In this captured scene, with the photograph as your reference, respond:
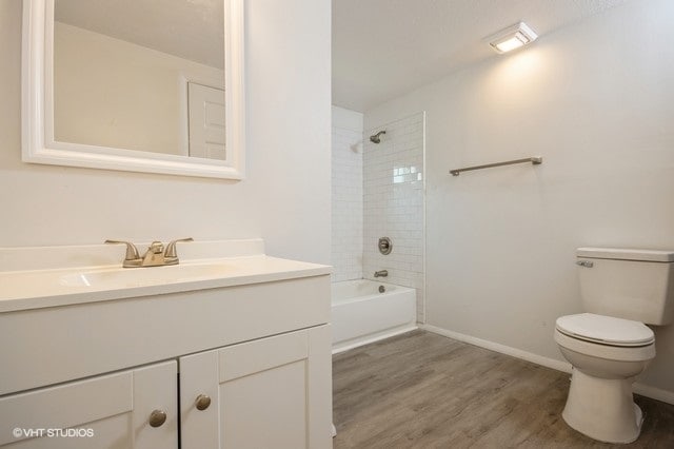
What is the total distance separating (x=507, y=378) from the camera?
189 centimetres

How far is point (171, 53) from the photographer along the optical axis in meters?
1.21

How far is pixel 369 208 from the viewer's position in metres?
3.38

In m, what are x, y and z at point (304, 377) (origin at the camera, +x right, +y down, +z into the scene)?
(-0.10, 0.46, 0.92)

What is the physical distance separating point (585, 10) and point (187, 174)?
2394 mm

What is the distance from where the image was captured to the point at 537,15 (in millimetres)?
1847

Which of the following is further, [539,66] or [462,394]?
[539,66]

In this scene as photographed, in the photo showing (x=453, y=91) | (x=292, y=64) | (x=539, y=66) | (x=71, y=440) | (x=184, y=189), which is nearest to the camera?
(x=71, y=440)

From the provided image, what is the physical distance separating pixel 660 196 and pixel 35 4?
2806 millimetres

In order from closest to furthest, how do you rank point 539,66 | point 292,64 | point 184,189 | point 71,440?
point 71,440 → point 184,189 → point 292,64 → point 539,66

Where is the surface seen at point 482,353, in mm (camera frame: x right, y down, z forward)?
(1089, 964, 2271)

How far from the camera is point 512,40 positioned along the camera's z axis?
2.03 m

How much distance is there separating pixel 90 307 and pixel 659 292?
2.29 meters

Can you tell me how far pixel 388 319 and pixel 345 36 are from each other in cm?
221

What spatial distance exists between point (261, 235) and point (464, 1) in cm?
173

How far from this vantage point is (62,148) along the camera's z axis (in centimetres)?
99

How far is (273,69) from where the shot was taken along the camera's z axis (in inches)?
55.0

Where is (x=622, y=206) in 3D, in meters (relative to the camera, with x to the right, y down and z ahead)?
(1.63, -0.11, 1.74)

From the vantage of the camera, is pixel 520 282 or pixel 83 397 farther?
pixel 520 282

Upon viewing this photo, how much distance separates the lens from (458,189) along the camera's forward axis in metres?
2.55

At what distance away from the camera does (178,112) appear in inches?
48.0

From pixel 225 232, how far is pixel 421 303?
2.10 m

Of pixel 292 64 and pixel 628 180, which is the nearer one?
pixel 292 64
